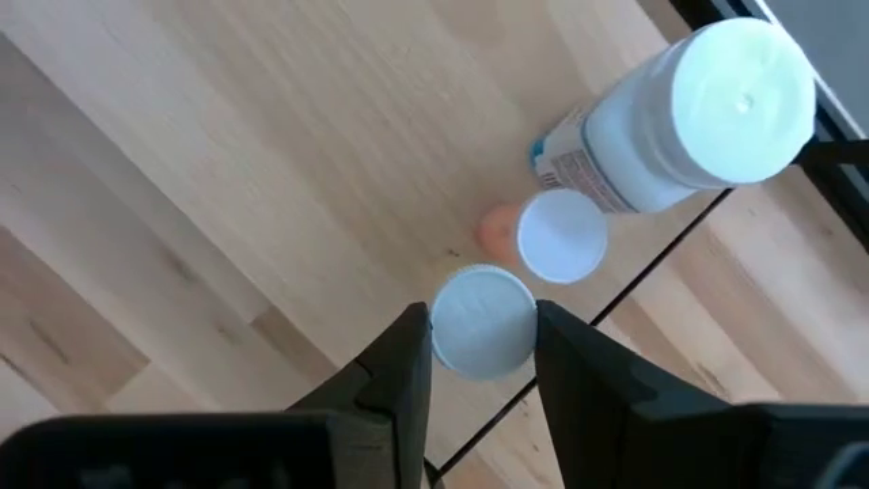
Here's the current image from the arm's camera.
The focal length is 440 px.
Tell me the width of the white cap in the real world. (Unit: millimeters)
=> 26 mm
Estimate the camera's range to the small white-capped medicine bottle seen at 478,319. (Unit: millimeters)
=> 99 mm
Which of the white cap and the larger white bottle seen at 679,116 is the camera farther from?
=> the white cap
